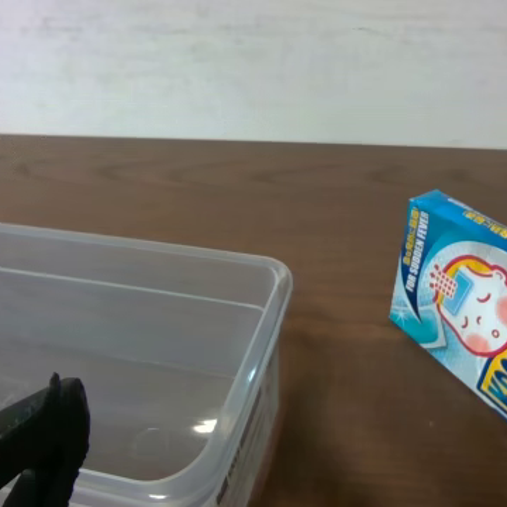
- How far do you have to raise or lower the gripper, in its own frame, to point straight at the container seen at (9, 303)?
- 9 centimetres down.
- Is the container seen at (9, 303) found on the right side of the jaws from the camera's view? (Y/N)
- N.
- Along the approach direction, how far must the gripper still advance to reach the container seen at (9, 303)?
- Roughly 20 centimetres.
